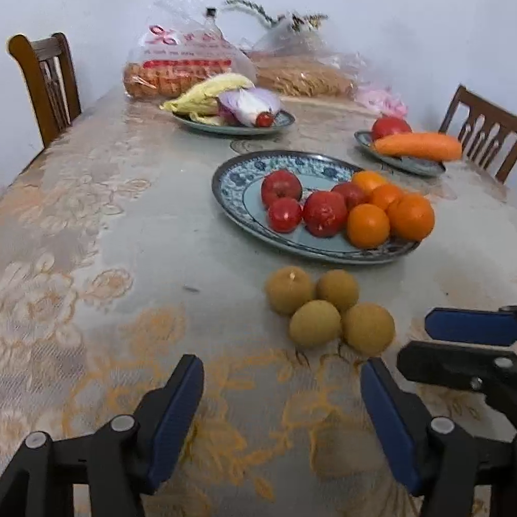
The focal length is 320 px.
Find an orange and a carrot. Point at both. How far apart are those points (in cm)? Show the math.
Orange: pixel (368, 224), depth ≈ 20.3 cm
Carrot: pixel (425, 146), depth ≈ 37.6 cm
Offset in the image plane ≈ 20.8 cm
Depth offset = 37.6 - 20.3 = 17.3 cm
Distance = √(offset in the image plane² + depth offset²) = √(20.8² + 17.3²) = 27.1 cm
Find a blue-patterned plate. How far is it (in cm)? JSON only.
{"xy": [237, 180], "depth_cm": 25.9}
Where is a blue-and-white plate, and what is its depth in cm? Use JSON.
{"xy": [220, 129], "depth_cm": 34.6}
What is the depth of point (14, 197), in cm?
21.6
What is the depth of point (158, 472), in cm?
6.5
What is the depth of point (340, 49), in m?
1.040
